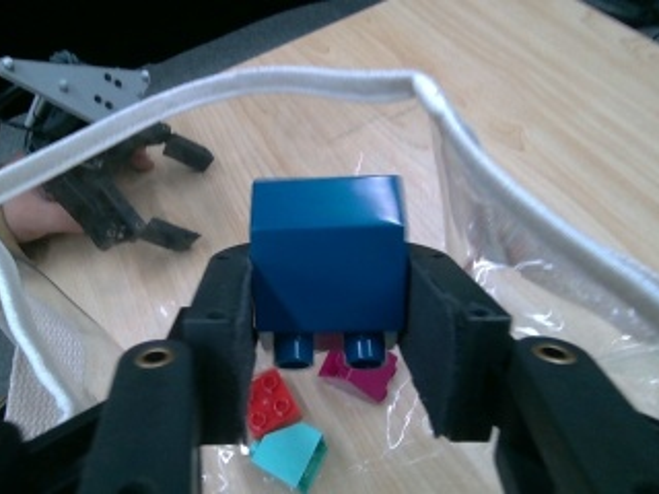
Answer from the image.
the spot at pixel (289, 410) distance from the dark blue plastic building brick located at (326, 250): 20.0 centimeters.
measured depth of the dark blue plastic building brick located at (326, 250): 9.2 centimeters.
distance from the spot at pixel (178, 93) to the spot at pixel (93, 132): 4.0 centimeters.
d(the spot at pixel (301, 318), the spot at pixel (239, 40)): 146.1 centimeters.
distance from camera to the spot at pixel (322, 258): 9.2 centimeters.
